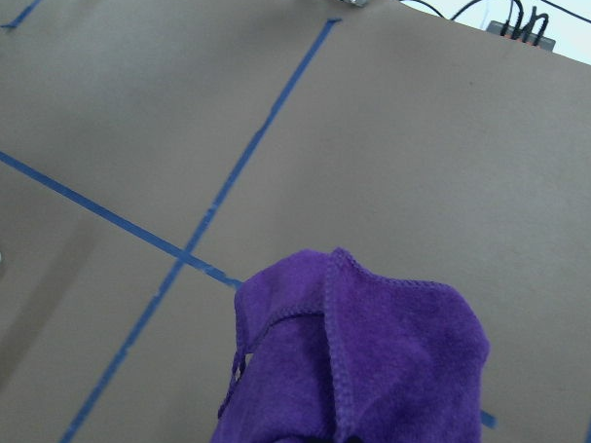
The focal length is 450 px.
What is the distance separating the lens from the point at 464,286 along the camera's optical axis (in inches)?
16.69

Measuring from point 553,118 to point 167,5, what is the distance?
0.50 metres

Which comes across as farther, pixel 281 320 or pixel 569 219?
pixel 569 219

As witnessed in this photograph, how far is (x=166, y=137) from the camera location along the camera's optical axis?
1.720ft

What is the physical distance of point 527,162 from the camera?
466 millimetres

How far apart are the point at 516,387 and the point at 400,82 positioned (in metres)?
0.34

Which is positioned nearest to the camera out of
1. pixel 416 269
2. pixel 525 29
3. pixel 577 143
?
pixel 416 269

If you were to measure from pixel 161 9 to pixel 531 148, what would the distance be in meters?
0.49

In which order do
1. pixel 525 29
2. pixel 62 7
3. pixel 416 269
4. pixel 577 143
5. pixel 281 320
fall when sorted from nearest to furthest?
pixel 281 320, pixel 416 269, pixel 577 143, pixel 525 29, pixel 62 7

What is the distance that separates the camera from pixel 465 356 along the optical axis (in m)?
0.18

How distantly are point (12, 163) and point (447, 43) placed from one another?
21.06 inches

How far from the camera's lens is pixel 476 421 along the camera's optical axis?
0.574ft

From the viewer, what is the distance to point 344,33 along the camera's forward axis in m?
0.56

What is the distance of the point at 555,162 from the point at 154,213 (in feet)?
1.39

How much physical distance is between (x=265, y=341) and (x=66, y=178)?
0.41 m

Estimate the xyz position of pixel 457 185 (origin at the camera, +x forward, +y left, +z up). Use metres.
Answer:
(0.464, -0.167, 0.037)

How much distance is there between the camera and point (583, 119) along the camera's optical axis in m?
0.48

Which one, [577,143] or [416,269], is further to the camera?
[577,143]

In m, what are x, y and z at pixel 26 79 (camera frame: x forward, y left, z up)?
(0.581, 0.347, 0.184)

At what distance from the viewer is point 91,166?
0.52 metres

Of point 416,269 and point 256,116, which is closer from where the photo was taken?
point 416,269

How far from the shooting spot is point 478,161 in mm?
472

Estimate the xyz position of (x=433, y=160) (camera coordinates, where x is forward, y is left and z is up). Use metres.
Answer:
(0.478, -0.147, 0.065)
